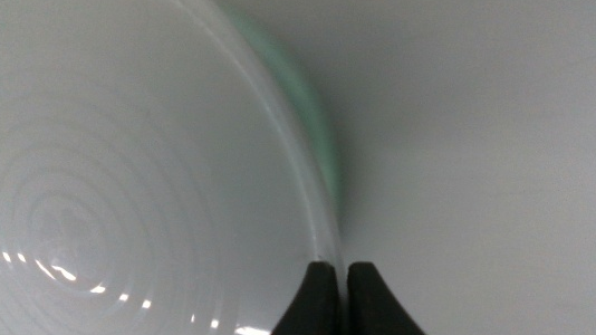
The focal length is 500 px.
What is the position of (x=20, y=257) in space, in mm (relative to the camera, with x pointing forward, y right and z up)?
(146, -80, -26)

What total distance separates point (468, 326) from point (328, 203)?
85 millimetres

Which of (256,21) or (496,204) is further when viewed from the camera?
(256,21)

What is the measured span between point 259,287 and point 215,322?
16mm

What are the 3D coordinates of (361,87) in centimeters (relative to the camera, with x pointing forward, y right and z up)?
(24.3, 3.0, 3.8)

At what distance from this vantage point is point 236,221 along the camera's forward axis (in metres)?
0.128

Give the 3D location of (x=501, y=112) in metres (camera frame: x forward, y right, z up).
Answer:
(0.224, 0.090, 0.025)

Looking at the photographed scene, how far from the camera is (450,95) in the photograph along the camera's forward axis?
0.757 ft

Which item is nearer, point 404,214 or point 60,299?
point 60,299

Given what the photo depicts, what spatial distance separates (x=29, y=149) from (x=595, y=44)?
0.215 metres

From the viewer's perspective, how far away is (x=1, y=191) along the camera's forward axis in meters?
0.143

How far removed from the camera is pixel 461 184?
230 mm

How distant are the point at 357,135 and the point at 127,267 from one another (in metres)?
0.136

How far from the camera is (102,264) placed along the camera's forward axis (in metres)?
0.140

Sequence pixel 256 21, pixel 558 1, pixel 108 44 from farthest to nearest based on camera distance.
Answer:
pixel 256 21
pixel 558 1
pixel 108 44

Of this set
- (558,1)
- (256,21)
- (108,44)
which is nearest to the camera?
(108,44)

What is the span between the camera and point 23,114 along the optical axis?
0.445ft

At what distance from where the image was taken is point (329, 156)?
0.244m

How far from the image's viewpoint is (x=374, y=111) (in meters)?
0.241

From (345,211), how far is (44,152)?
14.3 cm

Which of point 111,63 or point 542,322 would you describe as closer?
point 111,63

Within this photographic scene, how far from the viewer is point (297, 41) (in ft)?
0.826

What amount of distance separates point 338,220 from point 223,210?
12.2 centimetres
